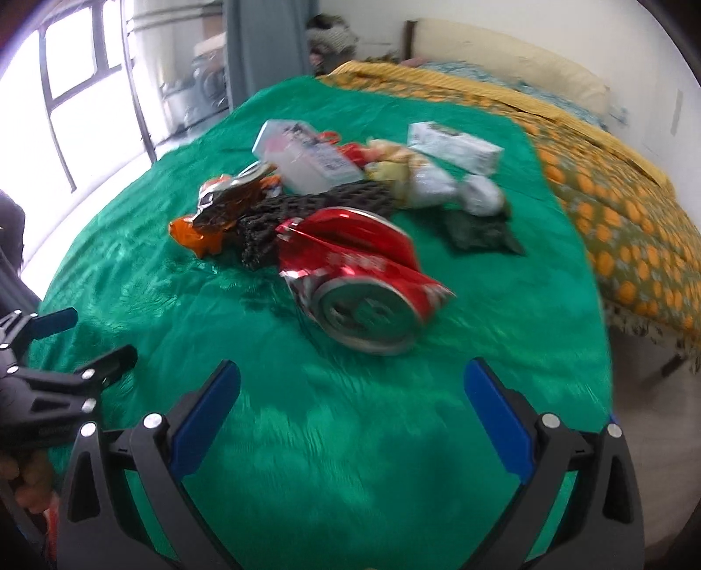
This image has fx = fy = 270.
Check whether the distance from the camera to the slick green cloth located at (394, 438) exceeds 9 cm. Yes or no? Answer: yes
So how far away from us is pixel (257, 463) in this picture, in cm? Just the number. Answer: 10.4
Tell me how far into the scene the crushed red can sits, measured from the camera. I need it in cm. Just the number. Answer: 11.5
